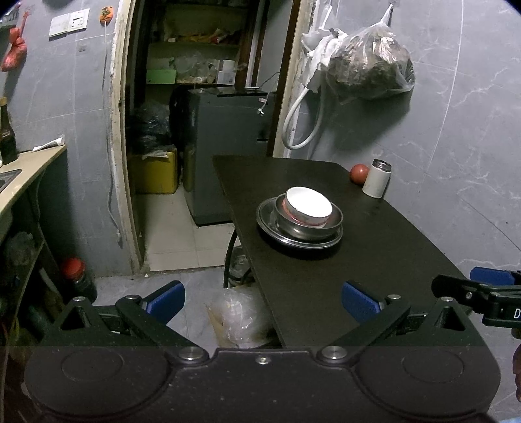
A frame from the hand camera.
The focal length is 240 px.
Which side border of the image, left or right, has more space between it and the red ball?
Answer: left
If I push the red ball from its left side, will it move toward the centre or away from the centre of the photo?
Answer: away from the centre
